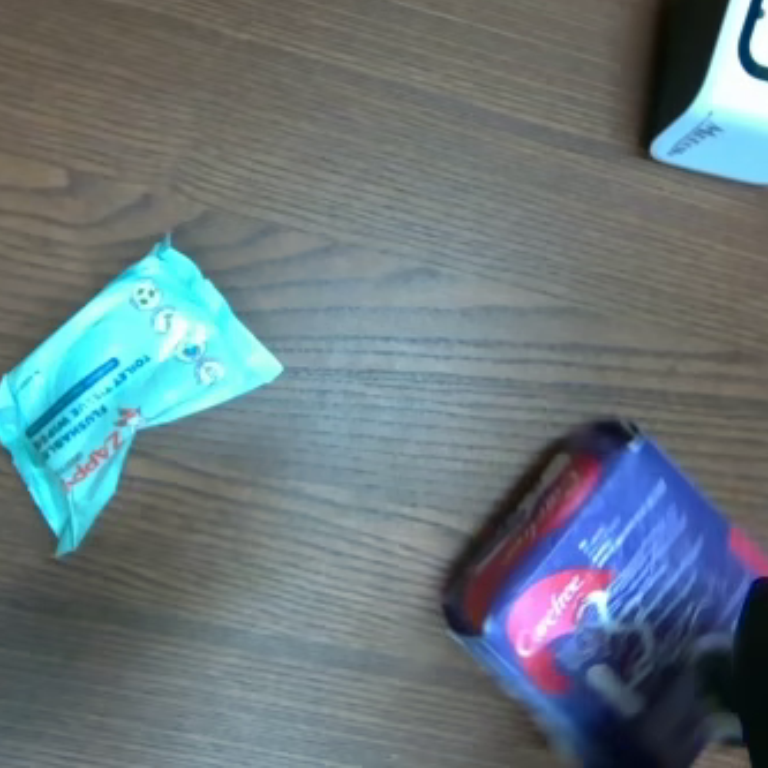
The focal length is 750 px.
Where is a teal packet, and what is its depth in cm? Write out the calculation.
Location: (153, 354)
Edge pixels: (21, 476), (225, 303)
Size in pixels = √((225 − 21)² + (476 − 303)²) = 267 px
Actual size ≈ 11.8 cm
Depth = focal length × actual size ÷ size in pixels = 750 × 11.8 ÷ 267 = 33.1 cm
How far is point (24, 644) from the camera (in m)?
0.334
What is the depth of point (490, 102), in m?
0.395
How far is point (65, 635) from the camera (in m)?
0.337
